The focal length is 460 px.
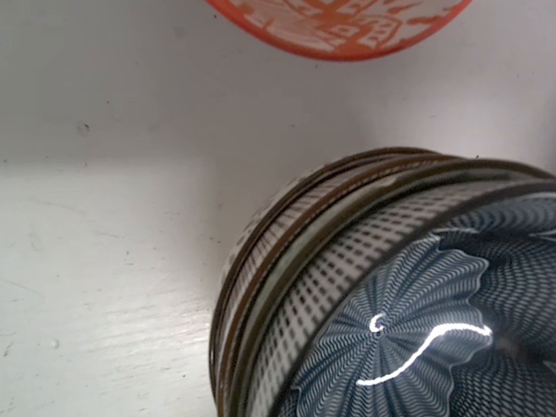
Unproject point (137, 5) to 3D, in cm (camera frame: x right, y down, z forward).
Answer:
(-4.7, -6.3, 15.9)

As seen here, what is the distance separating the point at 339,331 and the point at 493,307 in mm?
49

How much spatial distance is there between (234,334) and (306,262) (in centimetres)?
2.5

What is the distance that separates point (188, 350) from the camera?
0.627 feet

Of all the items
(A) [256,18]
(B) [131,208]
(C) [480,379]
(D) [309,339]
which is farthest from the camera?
(B) [131,208]

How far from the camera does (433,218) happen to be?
3.39 inches

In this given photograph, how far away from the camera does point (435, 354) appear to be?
0.14 meters

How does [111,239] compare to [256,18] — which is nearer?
[256,18]

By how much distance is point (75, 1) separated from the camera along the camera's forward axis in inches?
6.06

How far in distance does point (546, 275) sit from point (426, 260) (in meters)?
0.03

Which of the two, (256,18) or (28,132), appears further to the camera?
(28,132)

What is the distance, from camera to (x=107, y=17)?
6.20 inches

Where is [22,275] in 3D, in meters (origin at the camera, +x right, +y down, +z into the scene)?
(-0.091, 0.023, 0.167)

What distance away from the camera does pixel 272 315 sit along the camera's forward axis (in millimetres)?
90

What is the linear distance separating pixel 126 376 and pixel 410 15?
16.2 cm

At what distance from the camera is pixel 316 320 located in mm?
81

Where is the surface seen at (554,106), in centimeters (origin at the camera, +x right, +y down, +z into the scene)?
(13.3, -4.5, 21.8)

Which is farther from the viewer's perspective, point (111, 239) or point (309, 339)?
point (111, 239)

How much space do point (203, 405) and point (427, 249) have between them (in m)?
0.12

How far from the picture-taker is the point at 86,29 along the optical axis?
15.7cm

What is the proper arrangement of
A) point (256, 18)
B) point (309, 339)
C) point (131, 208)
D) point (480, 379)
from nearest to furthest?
point (309, 339) → point (256, 18) → point (480, 379) → point (131, 208)

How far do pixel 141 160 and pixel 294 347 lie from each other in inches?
4.36

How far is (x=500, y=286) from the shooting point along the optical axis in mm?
134
